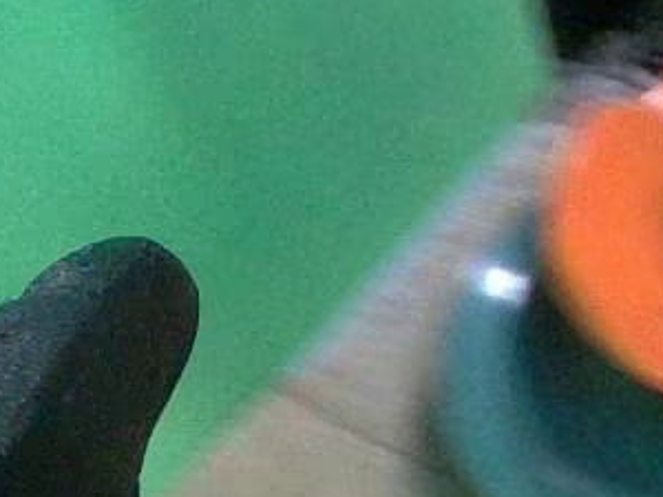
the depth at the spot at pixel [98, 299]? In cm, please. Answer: It's roughly 8.2cm from the lens.
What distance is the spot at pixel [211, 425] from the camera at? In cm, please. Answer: It's about 33.0cm away.
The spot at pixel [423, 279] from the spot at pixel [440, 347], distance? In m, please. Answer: It's about 0.045m.
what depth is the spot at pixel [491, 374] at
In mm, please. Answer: I'd estimate 299mm.
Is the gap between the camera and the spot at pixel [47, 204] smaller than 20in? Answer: yes
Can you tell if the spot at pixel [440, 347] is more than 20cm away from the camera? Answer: yes
